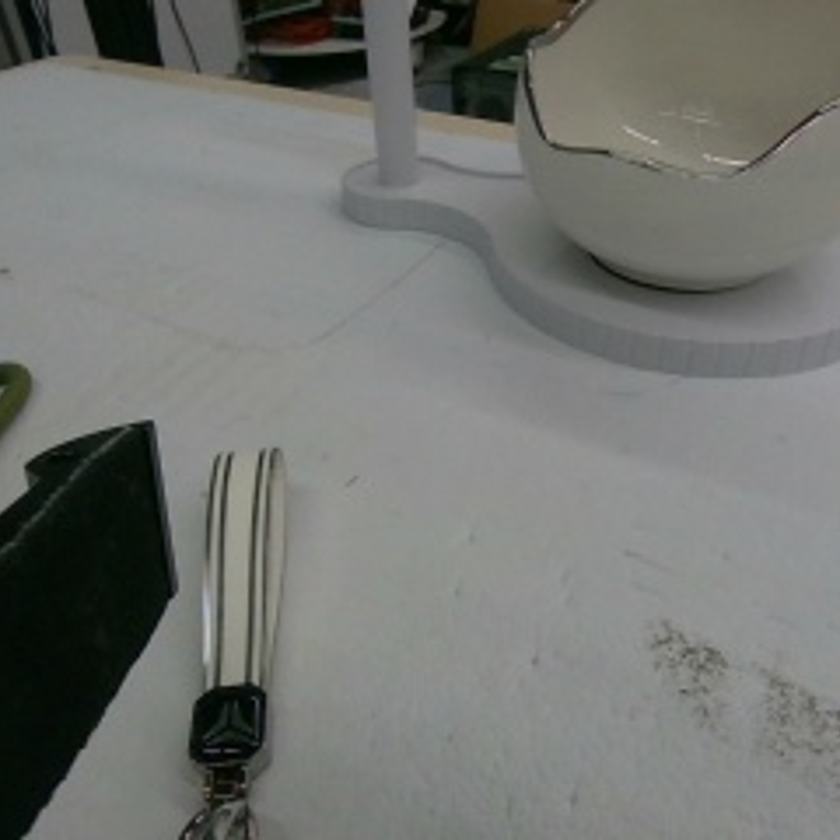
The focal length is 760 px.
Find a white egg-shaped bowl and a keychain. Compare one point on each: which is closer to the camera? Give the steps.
White egg-shaped bowl: at (712, 113), depth ≈ 31.5 cm
Keychain: at (243, 512), depth ≈ 20.8 cm
Depths: 20.8 < 31.5
Closer to the camera: keychain
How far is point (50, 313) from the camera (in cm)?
31.4
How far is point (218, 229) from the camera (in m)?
0.371
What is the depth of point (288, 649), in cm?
18.7
